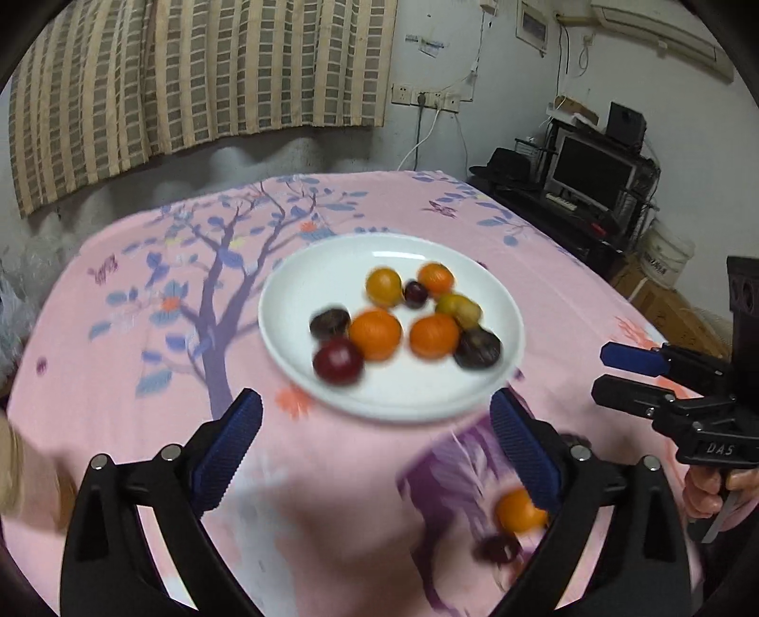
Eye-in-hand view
Planning a pinch grasp on the dark cherry at (338,363): how wide is it? A rough figure will do.
=> around 4 centimeters
the depth at the monitor at (586,170)? A rough figure will do.
=> around 104 centimeters
